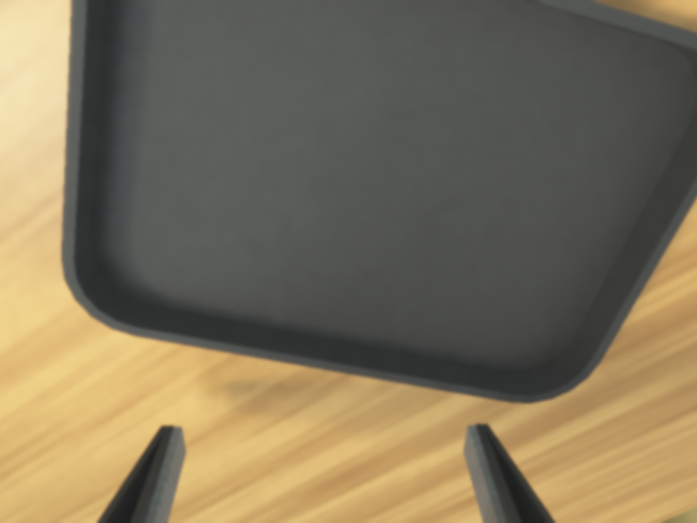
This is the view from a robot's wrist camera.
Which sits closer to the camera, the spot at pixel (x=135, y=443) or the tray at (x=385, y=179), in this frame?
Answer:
the tray at (x=385, y=179)
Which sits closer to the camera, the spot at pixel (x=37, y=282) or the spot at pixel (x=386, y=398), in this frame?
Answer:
the spot at pixel (x=37, y=282)
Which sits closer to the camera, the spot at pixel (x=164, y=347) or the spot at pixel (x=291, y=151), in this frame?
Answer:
the spot at pixel (x=291, y=151)
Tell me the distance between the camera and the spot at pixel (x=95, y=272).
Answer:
approximately 11.4 centimetres
